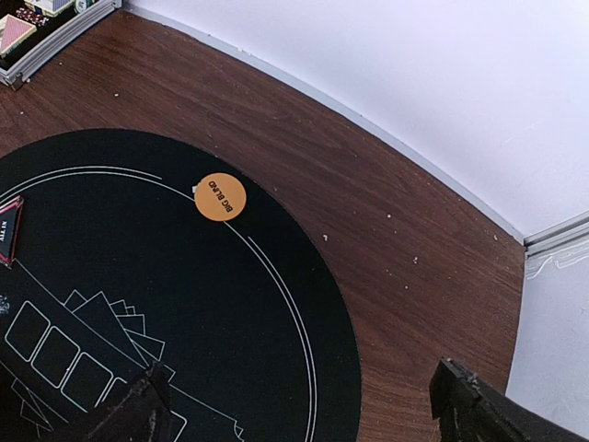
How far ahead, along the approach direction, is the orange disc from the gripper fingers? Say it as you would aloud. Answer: twenty-one centimetres
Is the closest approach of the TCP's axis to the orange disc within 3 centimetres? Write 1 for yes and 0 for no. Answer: 0
